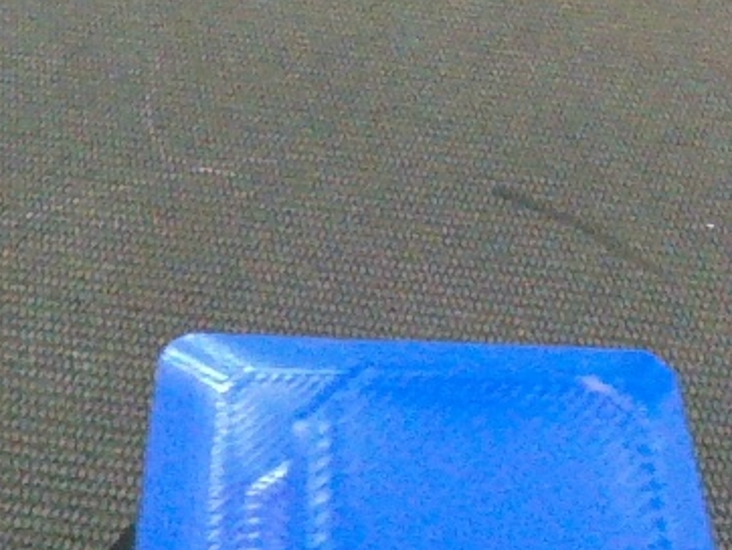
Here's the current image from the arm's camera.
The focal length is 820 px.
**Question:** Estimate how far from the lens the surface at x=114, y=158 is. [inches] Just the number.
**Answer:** 6.7

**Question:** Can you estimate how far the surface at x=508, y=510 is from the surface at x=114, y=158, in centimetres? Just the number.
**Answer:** 13.2

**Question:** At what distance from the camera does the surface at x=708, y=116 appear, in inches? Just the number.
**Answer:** 7.8

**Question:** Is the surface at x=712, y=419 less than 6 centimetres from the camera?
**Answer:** no

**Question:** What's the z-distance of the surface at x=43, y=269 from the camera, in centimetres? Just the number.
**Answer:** 15.1

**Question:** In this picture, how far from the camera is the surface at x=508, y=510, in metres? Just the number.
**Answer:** 0.062

